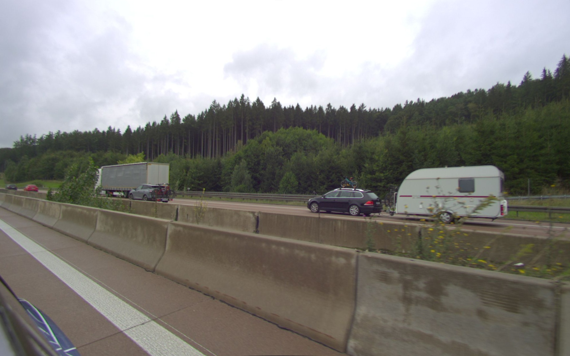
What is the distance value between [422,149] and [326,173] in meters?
12.5

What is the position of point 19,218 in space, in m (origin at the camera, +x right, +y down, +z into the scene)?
(-11.44, 1.76, 12.97)

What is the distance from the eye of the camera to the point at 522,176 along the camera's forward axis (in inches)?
442

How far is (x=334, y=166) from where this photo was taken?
42740mm

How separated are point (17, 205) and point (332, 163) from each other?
112 ft

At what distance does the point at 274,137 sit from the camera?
218ft

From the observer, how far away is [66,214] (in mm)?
8952

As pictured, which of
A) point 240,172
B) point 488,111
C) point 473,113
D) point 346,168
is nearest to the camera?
point 473,113

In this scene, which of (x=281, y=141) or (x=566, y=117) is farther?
(x=281, y=141)

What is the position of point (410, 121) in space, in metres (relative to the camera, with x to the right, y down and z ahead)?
(16.92, -7.02, 38.57)

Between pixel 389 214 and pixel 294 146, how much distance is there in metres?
48.3

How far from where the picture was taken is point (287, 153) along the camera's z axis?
200 ft

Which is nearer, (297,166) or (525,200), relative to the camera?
(525,200)

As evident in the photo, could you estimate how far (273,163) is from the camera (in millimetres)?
49998

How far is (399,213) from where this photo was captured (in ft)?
47.0

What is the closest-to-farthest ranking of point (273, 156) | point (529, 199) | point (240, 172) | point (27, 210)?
point (529, 199) → point (27, 210) → point (273, 156) → point (240, 172)

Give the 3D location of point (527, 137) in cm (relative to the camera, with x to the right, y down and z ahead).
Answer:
(2356, -364, 2830)

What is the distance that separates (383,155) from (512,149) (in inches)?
495

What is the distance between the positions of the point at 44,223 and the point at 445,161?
42752 mm

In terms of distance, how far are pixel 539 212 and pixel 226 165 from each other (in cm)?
5908

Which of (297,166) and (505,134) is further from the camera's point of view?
(297,166)

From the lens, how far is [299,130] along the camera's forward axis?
66.8 m

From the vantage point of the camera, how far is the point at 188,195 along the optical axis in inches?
877
